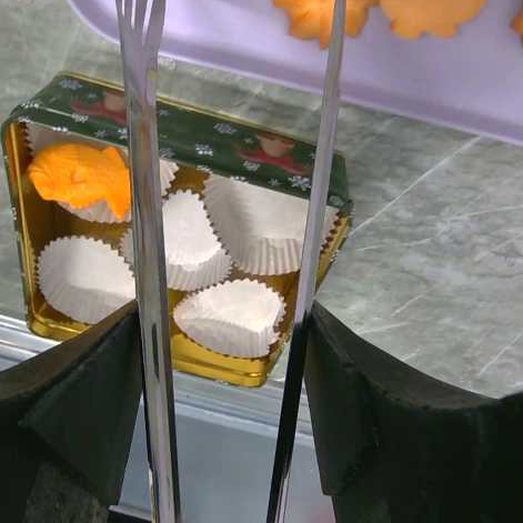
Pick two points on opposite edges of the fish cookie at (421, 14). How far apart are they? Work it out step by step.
True size ≈ 3.6 cm
Edge pixels: (385, 14), (476, 14)
Size in pixels = 476 − 385 = 91 px
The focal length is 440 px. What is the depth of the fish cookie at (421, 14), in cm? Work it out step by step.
Distance from the camera = focal length × true size / size in pixels = 440 × 3.6 / 91 = 17.4 cm
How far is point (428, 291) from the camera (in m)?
0.304
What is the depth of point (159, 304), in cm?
13.2
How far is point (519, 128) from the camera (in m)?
0.216
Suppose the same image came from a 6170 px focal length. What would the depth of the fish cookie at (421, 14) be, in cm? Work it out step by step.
Distance from the camera = focal length × true size / size in pixels = 6170 × 3.6 / 91 = 244.1 cm
